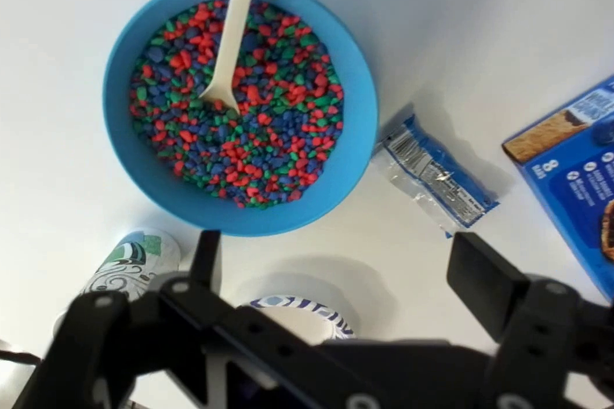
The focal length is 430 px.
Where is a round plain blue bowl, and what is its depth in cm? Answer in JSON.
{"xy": [359, 119], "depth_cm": 27.9}
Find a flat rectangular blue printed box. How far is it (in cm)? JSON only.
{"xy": [569, 183], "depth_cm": 30.0}
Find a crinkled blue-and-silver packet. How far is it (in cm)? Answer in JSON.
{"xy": [436, 172], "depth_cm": 32.8}
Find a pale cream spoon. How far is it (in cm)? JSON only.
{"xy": [231, 47], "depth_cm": 25.1}
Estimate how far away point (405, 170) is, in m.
0.322
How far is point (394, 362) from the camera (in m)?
0.090
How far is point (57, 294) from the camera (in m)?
0.472
